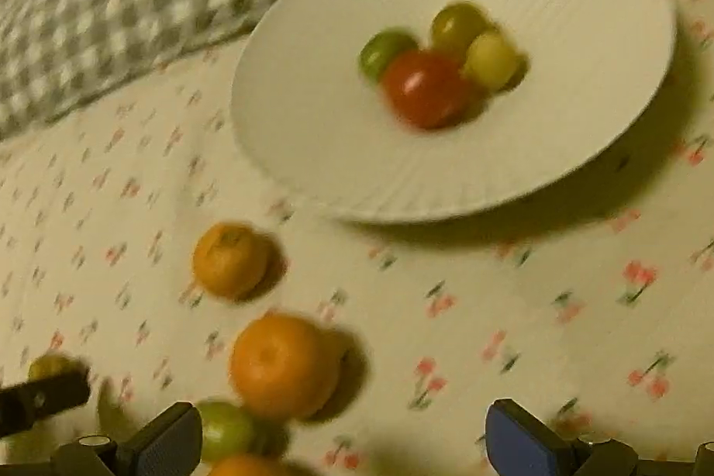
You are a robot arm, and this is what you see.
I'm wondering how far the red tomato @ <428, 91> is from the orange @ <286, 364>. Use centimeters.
Just about 12.9 centimeters.

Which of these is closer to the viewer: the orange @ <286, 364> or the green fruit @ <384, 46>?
The orange is closer to the camera.

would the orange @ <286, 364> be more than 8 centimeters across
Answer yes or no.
no

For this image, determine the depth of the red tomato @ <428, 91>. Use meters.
0.239 meters, roughly.

